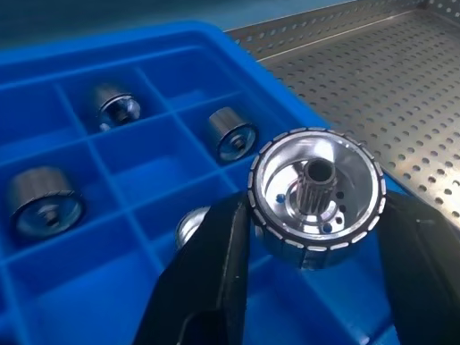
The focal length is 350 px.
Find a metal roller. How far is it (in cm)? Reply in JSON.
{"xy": [318, 190], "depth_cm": 8.9}
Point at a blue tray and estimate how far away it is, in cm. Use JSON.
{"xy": [68, 296], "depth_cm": 15.6}
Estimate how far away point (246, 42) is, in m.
0.32
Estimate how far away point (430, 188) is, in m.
0.27
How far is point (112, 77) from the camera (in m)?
0.22
